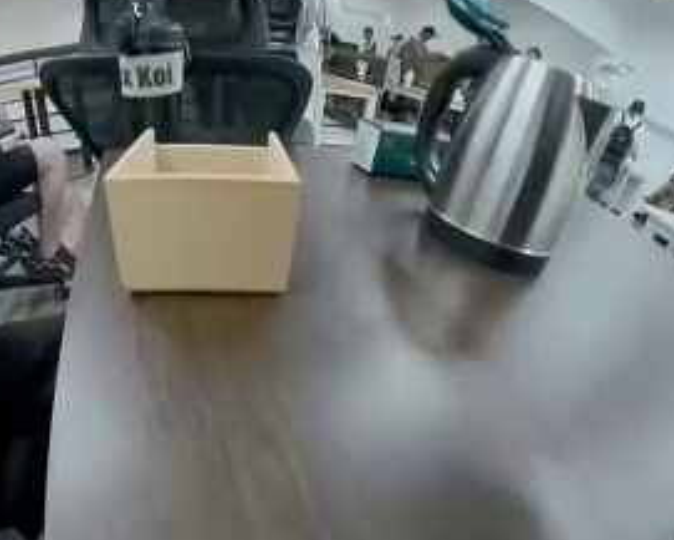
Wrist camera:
> At what distance from the camera does pixel (252, 471) appear in cm?
14.9 centimeters
> How far from the camera would you say pixel (304, 531) is in cm?
12.9 centimeters
> From where the camera stands, is pixel (240, 416) or pixel (369, 533) closer?
pixel (369, 533)
> In terms of distance to the camera, which is greater: pixel (18, 185) or pixel (113, 352)?
pixel (18, 185)
> How far back from the lens is pixel (461, 521) in cm?
14.6 centimeters
> What is the Euclidean distance between pixel (113, 352) and pixel (461, 521) in cm?
21.5 centimeters
